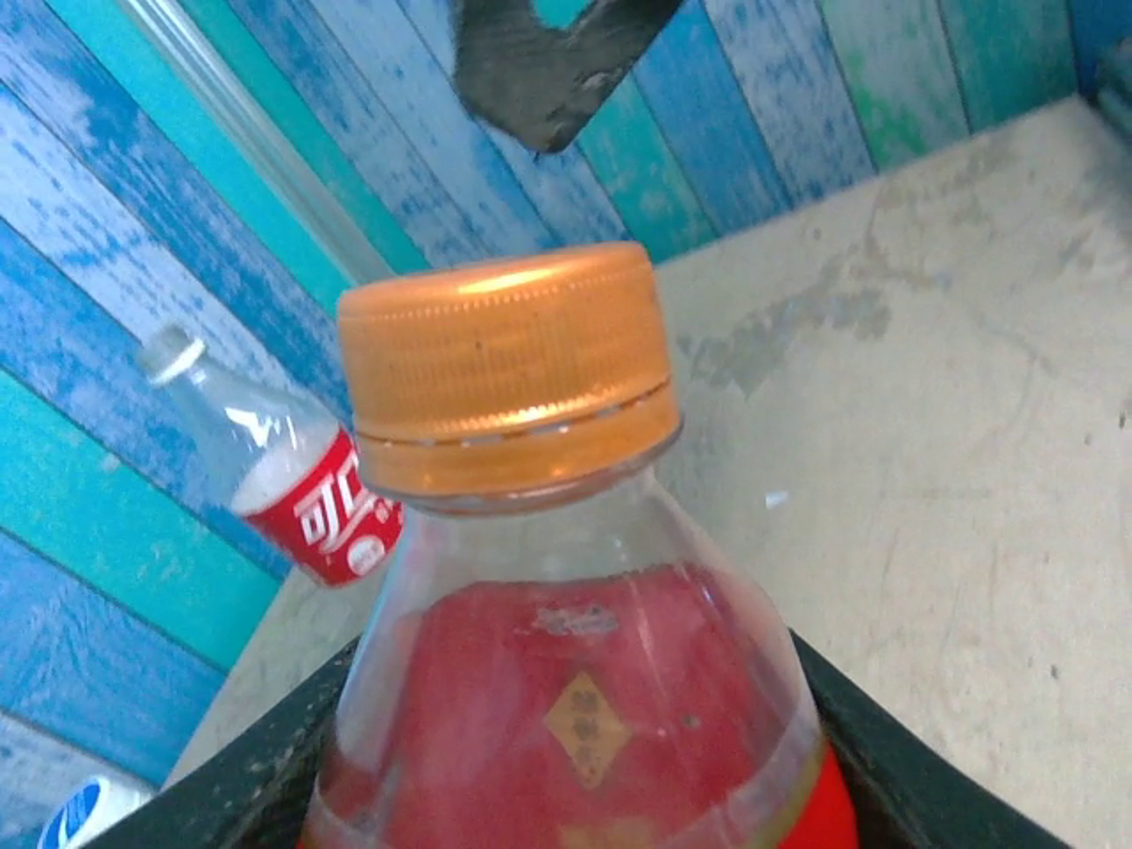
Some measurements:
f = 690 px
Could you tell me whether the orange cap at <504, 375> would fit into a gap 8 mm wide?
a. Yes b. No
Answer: b. No
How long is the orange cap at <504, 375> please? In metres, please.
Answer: 0.027 m
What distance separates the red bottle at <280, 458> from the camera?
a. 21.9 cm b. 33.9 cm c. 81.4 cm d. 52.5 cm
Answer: b. 33.9 cm
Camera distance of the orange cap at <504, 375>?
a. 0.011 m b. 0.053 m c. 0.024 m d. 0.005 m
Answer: b. 0.053 m
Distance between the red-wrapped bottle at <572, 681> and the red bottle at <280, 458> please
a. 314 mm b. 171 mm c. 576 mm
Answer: a. 314 mm
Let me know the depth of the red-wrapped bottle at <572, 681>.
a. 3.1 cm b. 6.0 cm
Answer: b. 6.0 cm
